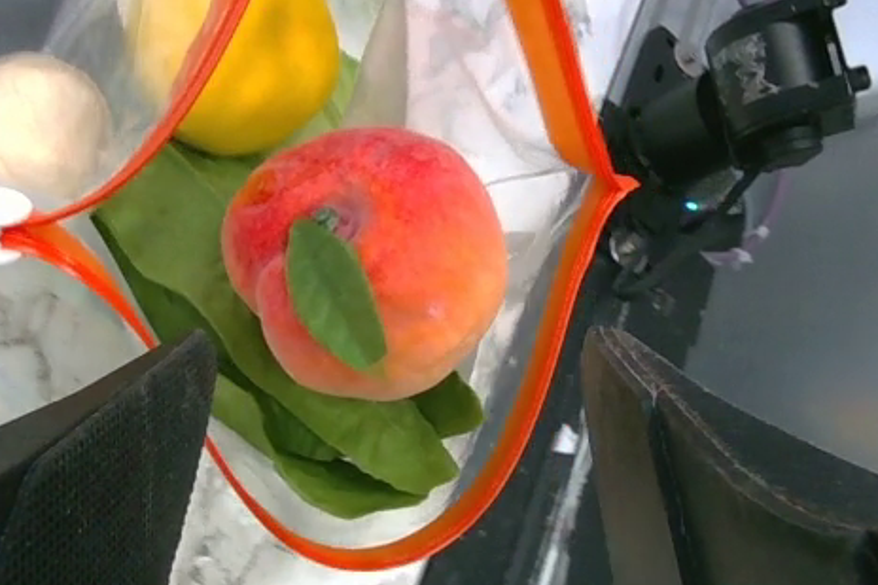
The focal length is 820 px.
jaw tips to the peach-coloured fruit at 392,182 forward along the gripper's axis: 55 millimetres
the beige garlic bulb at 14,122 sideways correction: 102 millimetres to the left
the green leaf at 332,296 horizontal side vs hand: Left
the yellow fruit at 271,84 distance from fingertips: 141 millimetres
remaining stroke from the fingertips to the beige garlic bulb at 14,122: 80 millimetres
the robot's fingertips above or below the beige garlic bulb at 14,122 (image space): Below
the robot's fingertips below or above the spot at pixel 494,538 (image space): Above
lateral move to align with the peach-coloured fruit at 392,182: 3 millimetres to the left
